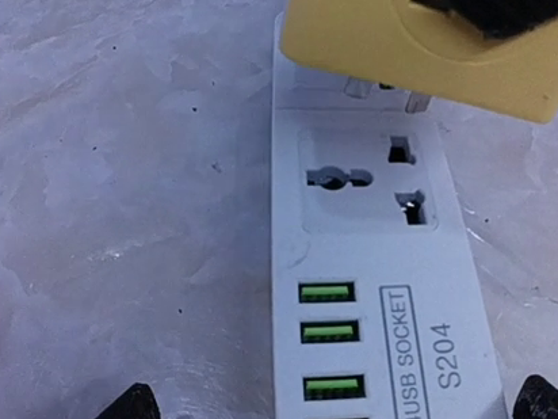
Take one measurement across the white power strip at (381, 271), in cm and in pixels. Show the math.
Physical size ≈ 4.8 cm
Opposite edges: (272, 275), (475, 269)
Size in the image = √((475 - 272)² + (275 - 269)²) = 203 px
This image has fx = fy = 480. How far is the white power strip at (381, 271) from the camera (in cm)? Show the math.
Depth = focal length × physical size / size in the image = 480 × 4.8 / 203 = 11.3 cm
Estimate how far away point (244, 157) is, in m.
0.17
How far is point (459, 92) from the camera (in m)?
0.09
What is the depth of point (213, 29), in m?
0.21
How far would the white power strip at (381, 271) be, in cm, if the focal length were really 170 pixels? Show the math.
Depth = focal length × physical size / size in the image = 170 × 4.8 / 203 = 4.0 cm
